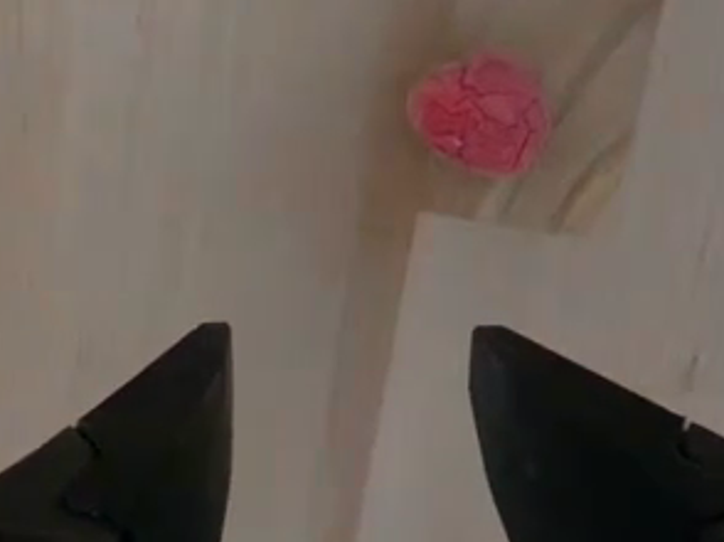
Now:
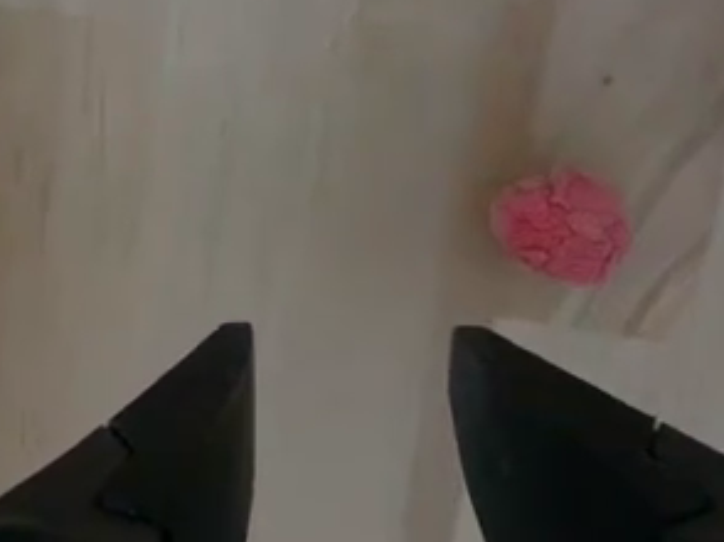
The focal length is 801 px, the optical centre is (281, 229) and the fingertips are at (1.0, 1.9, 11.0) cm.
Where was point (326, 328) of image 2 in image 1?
[247, 229]
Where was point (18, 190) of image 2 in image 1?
out of view
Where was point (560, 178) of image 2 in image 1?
[473, 60]
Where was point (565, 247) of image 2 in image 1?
[478, 132]
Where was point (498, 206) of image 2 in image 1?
[414, 92]
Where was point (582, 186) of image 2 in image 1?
[497, 68]
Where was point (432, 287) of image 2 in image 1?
[353, 182]
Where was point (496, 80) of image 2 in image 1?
out of view
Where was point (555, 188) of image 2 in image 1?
[468, 70]
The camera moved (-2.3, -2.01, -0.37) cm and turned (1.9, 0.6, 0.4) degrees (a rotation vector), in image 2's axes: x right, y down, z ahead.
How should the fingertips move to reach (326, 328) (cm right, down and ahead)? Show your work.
Match in image 1: (247, 229)
Lens distortion: small
Corrected for the turn = (247, 229) rotated by (-1.9, -0.6, -0.4) degrees = (239, 256)
Shift in x = 239 − 326 = -87 px
Pixels from centre = 239 − 281 = -42 px
Depth = (focal length × move right − pixels from centre × move ahead) ÷ shift = (801 × (-2.3) − (-42) × (-0.37)) ÷ (-87) = (-1842.3 − 15.54) ÷ (-87) = -1857.84 ÷ (-87) = 21.4 cm
Right of the camera = (x − centre x) × depth ÷ focal length = (326 − 281) × 21.4 ÷ 801 = 1.2 cm
Down from the camera = (y − centre y) × depth ÷ focal length = (328 − 229) × 21.4 ÷ 801 = 2.6 cm
From the fingertips = (right, down, depth) − fingertips = (1.2, 2.6, 21.4) − (1.0, 1.9, 11.0) = (0.2, 0.7, 10.4) cm
If I closed now, would that point be between the fingertips? no
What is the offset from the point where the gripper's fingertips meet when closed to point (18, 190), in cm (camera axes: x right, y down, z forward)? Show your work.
Match in image 1: out of view, so can't triangulate
Depth by eye ≈ 21.4 cm
Right of the camera = (x − centre x) × depth ÷ focal length = (18 − 281) × 21.4 ÷ 801 = -7.0 cm
Down from the camera = (y − centre y) × depth ÷ focal length = (190 − 229) × 21.4 ÷ 801 = -1.0 cm
From the fingertips = (right, down, depth) − fingertips = (-7.0, -1.0, 21.4) − (1.0, 1.9, 11.0) = (-8.0, -2.9, 10.4) cm
If I closed now, would that point be between the fingertips? no
